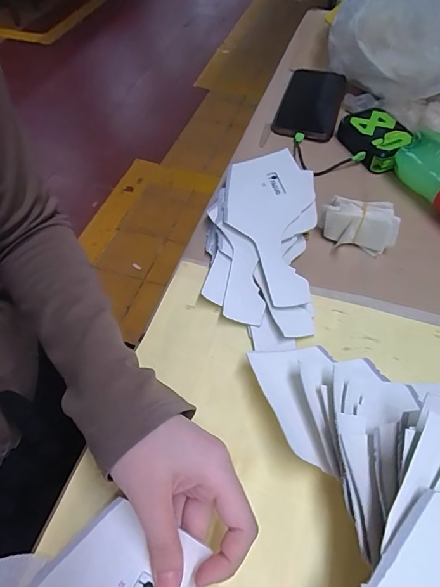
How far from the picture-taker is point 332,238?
0.410 m

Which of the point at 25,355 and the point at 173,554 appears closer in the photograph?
the point at 173,554

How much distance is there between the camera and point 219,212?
412 mm

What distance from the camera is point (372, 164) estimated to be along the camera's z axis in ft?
1.555

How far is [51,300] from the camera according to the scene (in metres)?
0.315

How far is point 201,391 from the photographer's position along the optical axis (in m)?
0.323

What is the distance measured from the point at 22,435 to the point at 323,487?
11.19 inches

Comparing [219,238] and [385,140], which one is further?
[385,140]

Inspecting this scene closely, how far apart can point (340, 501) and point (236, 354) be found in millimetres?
133

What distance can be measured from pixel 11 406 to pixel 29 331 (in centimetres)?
8.9

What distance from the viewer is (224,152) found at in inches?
67.82

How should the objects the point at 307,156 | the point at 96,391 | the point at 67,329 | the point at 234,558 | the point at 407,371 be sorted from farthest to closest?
the point at 307,156, the point at 407,371, the point at 67,329, the point at 96,391, the point at 234,558

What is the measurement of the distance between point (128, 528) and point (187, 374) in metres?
0.121

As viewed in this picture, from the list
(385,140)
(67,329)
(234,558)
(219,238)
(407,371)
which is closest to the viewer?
(234,558)

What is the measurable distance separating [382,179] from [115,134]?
6.195ft

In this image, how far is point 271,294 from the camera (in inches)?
13.97

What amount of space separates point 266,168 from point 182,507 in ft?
1.123

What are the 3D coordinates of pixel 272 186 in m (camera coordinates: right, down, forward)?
(0.057, -0.116, 0.427)

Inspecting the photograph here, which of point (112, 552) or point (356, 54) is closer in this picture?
point (112, 552)

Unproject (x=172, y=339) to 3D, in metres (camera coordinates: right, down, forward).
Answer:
(-0.042, 0.041, 0.348)

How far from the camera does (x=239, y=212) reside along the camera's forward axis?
406 millimetres

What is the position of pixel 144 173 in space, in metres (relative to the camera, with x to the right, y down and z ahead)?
(-0.294, -0.470, 1.541)

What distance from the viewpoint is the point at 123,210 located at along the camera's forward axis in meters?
1.463
